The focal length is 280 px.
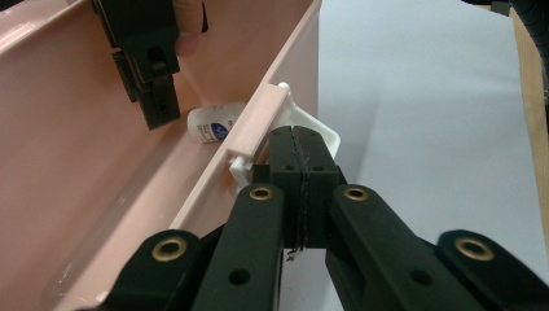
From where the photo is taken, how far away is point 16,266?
0.18 m

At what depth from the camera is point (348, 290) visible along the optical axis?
6.7cm

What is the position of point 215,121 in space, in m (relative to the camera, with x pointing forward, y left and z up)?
(0.242, 0.051, 0.030)

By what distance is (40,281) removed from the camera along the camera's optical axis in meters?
0.20

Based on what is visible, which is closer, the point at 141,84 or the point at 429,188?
the point at 141,84

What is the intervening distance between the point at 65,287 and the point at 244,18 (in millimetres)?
227

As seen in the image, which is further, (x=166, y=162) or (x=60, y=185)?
(x=166, y=162)

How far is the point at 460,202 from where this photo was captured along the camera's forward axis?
0.654 ft

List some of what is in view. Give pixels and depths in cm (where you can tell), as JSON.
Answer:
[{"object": "bottle", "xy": [211, 125], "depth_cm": 24.5}, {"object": "white latch", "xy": [328, 135]}]

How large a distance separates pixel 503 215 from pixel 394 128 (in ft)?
0.33

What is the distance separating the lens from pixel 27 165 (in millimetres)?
179

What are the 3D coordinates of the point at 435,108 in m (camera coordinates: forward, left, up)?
(0.255, -0.147, 0.043)

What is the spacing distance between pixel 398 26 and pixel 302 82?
9.63 inches

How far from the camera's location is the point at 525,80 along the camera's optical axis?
26.3 cm

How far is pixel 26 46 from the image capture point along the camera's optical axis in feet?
0.55

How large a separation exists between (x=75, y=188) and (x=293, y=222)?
7.90 inches

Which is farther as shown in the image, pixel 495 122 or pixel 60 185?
pixel 495 122

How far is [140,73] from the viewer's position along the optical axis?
145 millimetres
